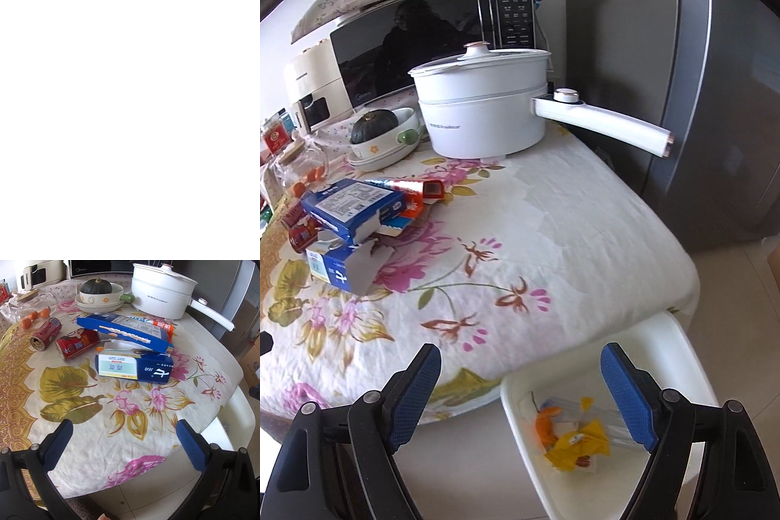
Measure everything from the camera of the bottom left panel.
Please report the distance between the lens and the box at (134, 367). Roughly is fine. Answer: ~8 in
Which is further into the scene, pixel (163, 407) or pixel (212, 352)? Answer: Pixel (212, 352)
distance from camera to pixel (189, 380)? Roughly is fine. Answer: ~10 in
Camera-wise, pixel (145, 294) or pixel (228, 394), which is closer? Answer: Pixel (228, 394)
